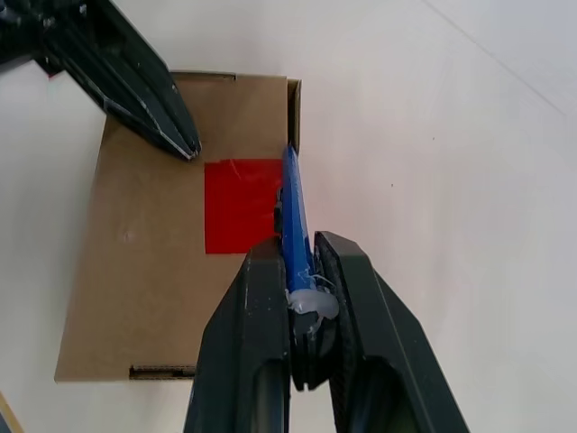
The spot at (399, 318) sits 63 millimetres from the camera.
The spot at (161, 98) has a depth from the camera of 146 millimetres.
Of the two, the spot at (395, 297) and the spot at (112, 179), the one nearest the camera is the spot at (395, 297).
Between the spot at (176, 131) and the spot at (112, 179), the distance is 34 millimetres.
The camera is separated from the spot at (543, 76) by 274 millimetres.
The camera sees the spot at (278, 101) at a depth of 170 millimetres.
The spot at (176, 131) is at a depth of 148 millimetres.
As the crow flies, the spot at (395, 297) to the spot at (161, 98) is 124 millimetres.
